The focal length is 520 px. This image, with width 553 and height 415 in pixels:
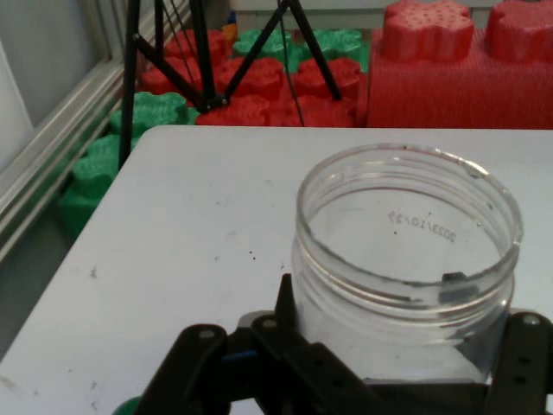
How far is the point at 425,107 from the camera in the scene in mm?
765

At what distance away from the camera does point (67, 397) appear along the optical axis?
428 mm

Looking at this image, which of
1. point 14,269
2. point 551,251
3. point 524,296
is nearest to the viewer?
point 524,296

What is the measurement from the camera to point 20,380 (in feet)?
1.451

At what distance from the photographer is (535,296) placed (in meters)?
0.482

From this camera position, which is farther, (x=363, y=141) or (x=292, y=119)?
(x=292, y=119)

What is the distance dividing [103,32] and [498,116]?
0.731 meters

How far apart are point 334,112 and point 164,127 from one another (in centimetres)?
29.4

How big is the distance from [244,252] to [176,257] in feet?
0.233

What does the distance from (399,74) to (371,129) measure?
0.088 m

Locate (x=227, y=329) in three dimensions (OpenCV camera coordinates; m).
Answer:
(-0.044, 0.110, 0.471)

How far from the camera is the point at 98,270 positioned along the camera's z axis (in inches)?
21.38

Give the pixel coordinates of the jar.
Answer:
(406, 258)

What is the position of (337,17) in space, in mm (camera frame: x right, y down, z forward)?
(142, -443, 1220)

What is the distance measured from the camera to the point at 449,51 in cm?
73.6

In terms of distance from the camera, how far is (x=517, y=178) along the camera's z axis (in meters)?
0.627

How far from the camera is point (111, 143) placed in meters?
0.849

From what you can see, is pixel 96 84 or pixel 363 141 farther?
pixel 96 84
